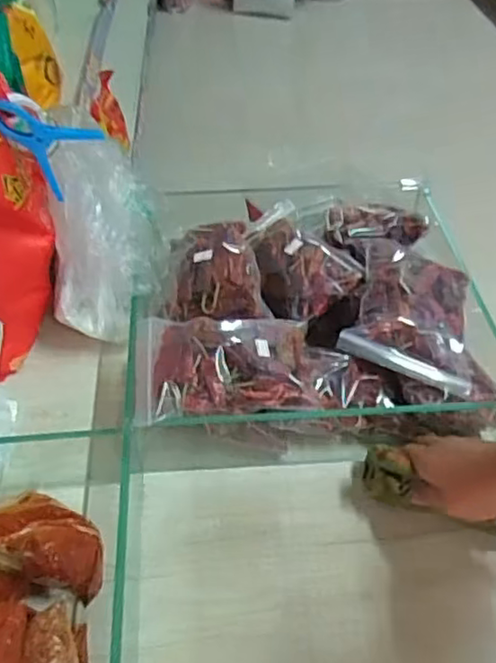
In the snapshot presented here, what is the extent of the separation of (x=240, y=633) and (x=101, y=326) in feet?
1.261

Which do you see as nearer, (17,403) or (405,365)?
(405,365)

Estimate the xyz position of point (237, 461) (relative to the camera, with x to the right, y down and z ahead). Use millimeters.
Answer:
(-11, 136, 644)

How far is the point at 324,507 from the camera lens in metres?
0.609

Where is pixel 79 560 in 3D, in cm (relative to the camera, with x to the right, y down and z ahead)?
(-14.4, 19.6, 52.8)

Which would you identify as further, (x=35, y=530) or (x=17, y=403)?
(x=17, y=403)

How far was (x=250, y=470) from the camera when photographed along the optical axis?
2.103 ft

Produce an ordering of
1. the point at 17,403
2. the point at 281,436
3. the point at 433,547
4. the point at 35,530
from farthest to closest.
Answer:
1. the point at 17,403
2. the point at 281,436
3. the point at 433,547
4. the point at 35,530

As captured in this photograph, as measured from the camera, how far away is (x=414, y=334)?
619 mm

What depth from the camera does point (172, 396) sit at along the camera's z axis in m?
0.583

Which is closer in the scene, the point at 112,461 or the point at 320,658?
the point at 320,658

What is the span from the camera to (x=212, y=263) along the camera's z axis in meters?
0.696

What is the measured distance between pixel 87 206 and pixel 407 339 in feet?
1.222

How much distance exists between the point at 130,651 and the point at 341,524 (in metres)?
0.222

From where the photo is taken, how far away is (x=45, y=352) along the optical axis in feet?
2.523

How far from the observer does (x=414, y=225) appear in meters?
0.826

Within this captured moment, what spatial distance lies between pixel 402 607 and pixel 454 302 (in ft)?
1.014

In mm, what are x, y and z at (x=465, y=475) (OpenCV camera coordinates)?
(176, 117, 496)

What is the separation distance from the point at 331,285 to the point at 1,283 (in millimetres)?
369

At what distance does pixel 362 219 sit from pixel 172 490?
1.408ft

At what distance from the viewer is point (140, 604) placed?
53.8 cm

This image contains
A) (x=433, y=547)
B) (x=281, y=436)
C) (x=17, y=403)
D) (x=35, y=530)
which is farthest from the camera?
(x=17, y=403)

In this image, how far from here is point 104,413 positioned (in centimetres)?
70.0
